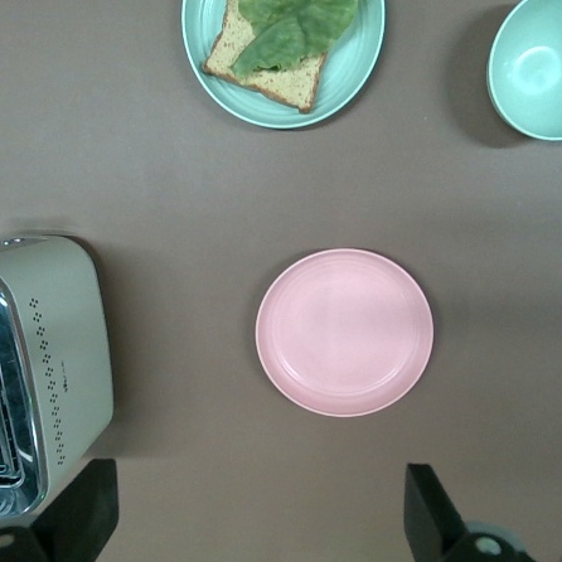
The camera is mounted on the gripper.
Give me the width of the pink plate at (345, 325), please. In millimeters, please. Digits only.
Answer: 199
Where along the depth axis is the blue plate at (354, 54), counting from the camera (millimeters)? Digits only.
Answer: 489
distance from the blue plate at (354, 54) to the pink plate at (345, 325) (millimeters)? Digits only.
Answer: 287
